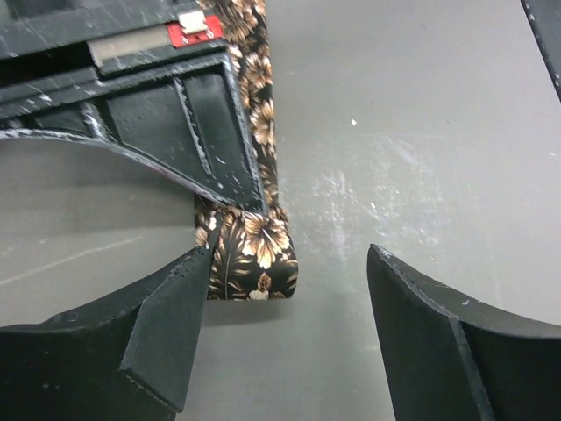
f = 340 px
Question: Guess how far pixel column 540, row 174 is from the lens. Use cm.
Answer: 20.1

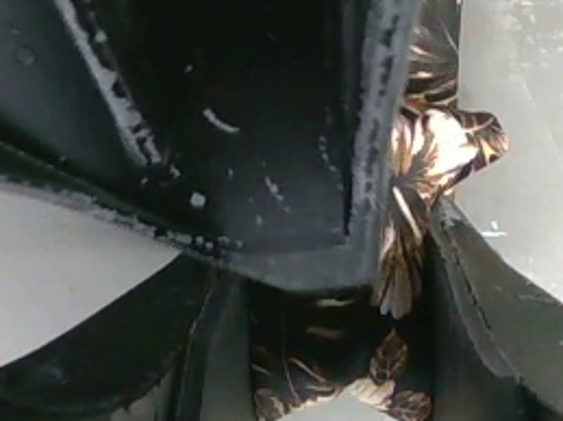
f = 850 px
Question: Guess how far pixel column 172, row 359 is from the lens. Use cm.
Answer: 8.3

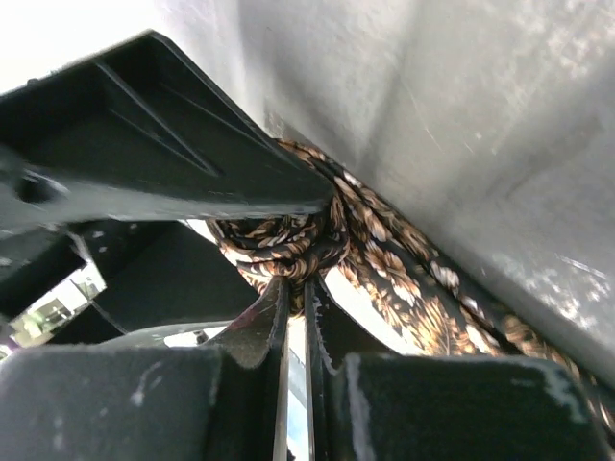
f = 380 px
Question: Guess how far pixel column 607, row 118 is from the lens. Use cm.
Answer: 6.6

